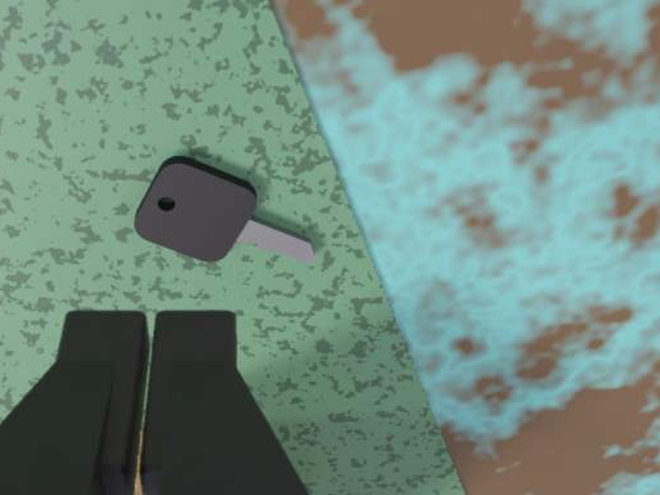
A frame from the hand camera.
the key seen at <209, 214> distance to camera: 19.0 cm
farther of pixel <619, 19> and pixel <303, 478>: pixel <303, 478>
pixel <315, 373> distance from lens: 23.1 cm
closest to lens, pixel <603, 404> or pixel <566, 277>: pixel <566, 277>
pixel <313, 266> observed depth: 20.7 cm
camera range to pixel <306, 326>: 22.0 cm
